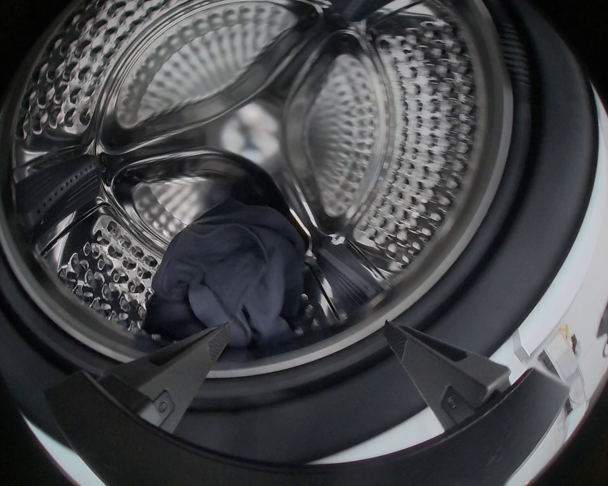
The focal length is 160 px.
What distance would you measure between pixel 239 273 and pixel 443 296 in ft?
0.541

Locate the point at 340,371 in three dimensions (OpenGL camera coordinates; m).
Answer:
(0.027, -0.095, -0.100)

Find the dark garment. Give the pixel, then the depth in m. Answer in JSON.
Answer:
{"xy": [228, 278], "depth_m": 0.131}

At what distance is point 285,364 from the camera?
105 millimetres

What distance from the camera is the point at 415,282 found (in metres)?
0.120

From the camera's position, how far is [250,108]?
0.168m

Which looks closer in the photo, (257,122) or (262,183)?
(257,122)

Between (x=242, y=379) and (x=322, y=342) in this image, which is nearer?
(x=242, y=379)

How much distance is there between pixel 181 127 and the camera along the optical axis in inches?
6.16

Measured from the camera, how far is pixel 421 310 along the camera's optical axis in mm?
105

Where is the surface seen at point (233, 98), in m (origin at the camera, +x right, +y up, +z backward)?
(-0.087, 0.179, -0.154)

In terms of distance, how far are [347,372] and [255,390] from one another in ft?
0.217

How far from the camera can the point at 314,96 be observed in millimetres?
176

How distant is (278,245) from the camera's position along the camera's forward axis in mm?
154

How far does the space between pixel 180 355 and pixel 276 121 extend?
0.251 m

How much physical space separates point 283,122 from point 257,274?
197 millimetres

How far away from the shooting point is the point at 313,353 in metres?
0.112

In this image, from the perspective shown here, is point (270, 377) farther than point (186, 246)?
No
